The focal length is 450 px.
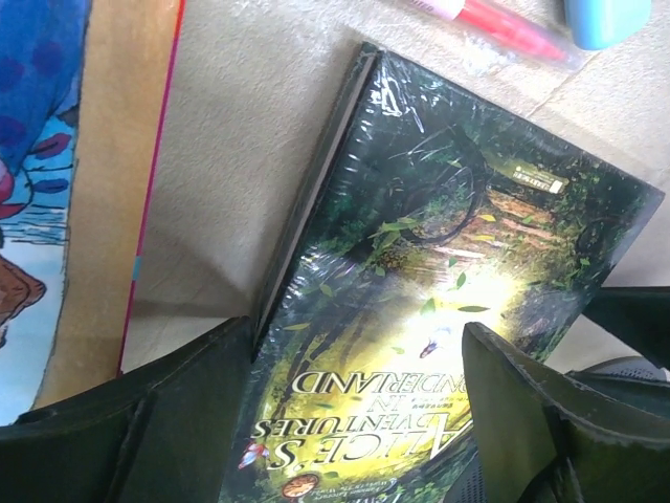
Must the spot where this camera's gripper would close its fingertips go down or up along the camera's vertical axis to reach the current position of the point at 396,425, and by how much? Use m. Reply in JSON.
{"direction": "down", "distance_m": 0.052}

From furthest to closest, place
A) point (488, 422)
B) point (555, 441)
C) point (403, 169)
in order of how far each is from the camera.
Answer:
point (403, 169)
point (488, 422)
point (555, 441)

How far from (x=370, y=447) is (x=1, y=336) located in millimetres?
146

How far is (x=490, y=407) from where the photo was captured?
0.351 feet

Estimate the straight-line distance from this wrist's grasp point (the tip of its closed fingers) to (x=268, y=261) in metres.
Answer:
0.037

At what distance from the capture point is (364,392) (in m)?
0.178

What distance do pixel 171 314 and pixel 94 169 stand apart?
73 millimetres

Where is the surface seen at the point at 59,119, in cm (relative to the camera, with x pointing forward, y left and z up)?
(8.3, 4.7, 2.3)

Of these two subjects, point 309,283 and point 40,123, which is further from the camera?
point 309,283

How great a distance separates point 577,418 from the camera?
68 mm

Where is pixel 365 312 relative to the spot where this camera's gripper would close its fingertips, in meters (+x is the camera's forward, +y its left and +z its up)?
(0.008, -0.003, 0.004)

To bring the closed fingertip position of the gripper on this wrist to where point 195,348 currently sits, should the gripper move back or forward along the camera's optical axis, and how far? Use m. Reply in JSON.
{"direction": "back", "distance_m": 0.033}

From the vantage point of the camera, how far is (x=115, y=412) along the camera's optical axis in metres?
0.077

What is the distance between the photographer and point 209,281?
150 mm

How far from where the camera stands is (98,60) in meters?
0.080

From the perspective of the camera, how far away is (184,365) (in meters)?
0.103

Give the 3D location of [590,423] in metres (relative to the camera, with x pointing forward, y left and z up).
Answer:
(0.064, -0.038, -0.026)

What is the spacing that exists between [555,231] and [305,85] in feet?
0.356

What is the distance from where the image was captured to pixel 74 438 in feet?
0.210

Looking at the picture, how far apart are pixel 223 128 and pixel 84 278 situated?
0.169 feet

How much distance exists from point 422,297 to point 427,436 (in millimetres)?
87

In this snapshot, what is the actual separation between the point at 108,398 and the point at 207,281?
66 millimetres

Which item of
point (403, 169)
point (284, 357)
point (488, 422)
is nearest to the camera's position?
point (488, 422)

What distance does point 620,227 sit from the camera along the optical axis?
0.180 metres

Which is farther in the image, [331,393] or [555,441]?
[331,393]

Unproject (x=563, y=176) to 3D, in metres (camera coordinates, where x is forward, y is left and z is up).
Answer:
(0.154, -0.082, 0.027)

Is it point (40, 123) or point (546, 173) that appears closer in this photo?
point (40, 123)
